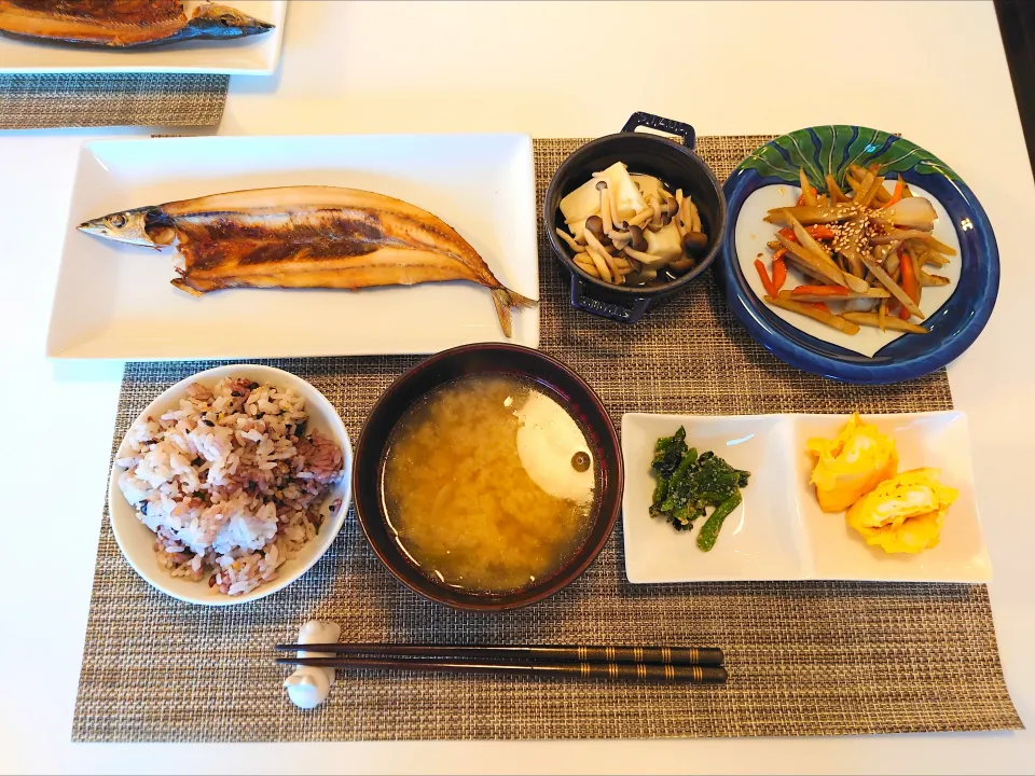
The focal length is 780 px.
[INFO] measured depth of the butterflied fish fillet at (305,241): 17.0 inches
[INFO] measured depth of the blue ceramic bowl at (915,172): 17.3 inches
[INFO] measured depth of the black chopstick at (529,653): 15.0 inches
[INFO] measured depth of the gold-tipped chopstick at (523,667): 14.9 inches
[INFO] measured depth of the woven gray placemat at (751,622): 15.6 inches
[INFO] measured depth of pixel (483,306): 16.8 inches
[INFO] pixel (651,618) distance from viewpoint: 15.7 inches
